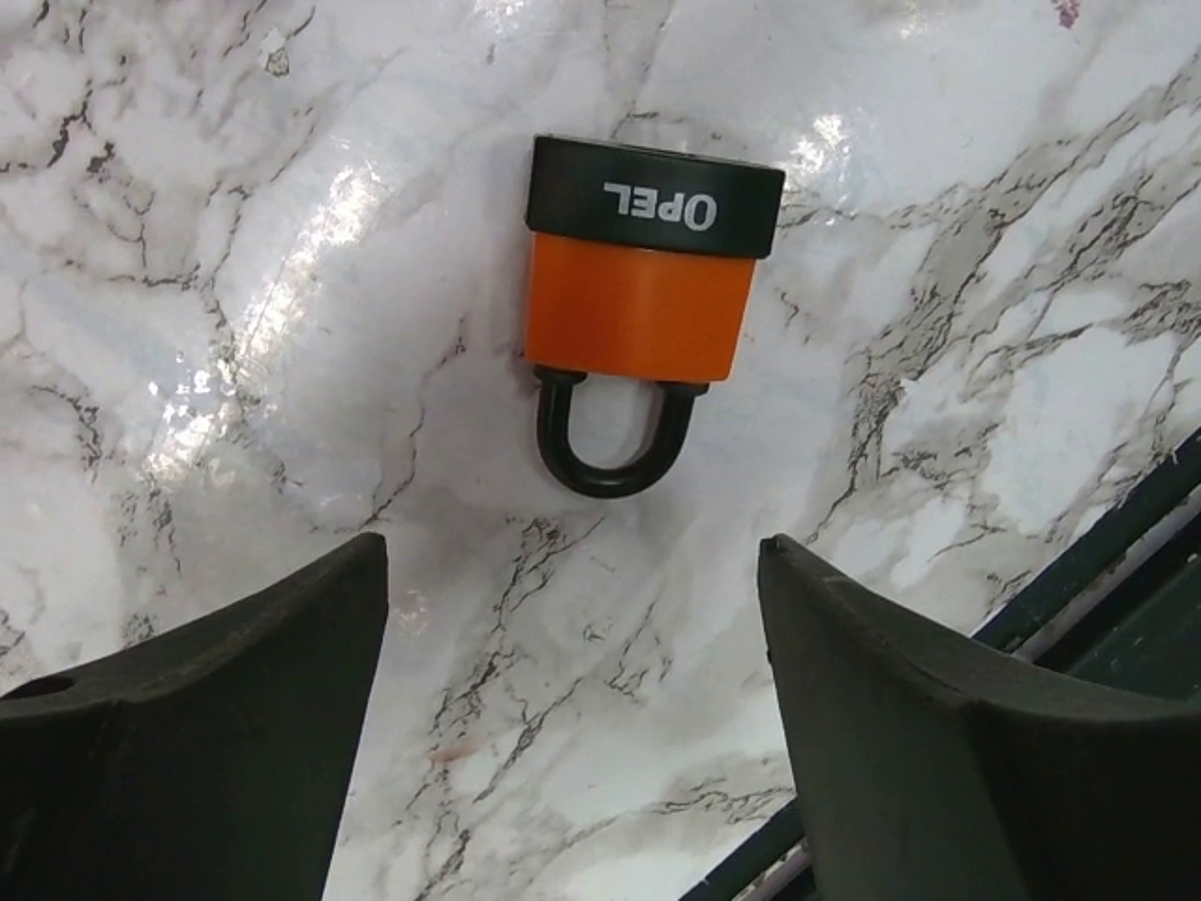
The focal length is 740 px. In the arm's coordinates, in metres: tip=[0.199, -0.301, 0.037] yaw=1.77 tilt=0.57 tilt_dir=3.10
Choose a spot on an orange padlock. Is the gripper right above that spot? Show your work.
Orange padlock: pixel (652, 239)
Where the gripper would land: (562, 507)
Offset right in the picture ≈ 0.015 m
Offset up in the picture ≈ 0.060 m
Picture right, in the arm's axes = (cos(yaw), sin(yaw)) = (cos(1.77), sin(1.77)) = (-0.198, 0.980)
Picture up, in the arm's axes = (-sin(yaw), cos(yaw)) = (-0.980, -0.198)
Move = offset right × picture right + offset up × picture up = 0.015 × (-0.198, 0.980) + 0.060 × (-0.980, -0.198) = (-0.062, 0.003) m
New position = tip + move = (0.199, -0.301) + (-0.062, 0.003) = (0.137, -0.298) m
Distance to move = √((-0.062)² + 0.003²) = 0.062 m
Lined up (within 0.02 m)? 0.062 ≥ 0.02, so no
